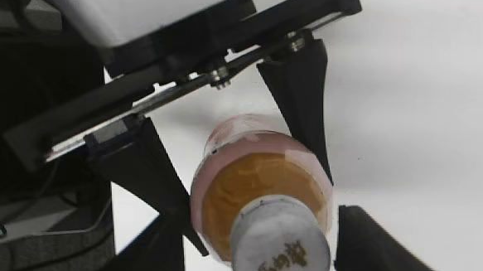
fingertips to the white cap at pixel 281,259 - 11 millimetres
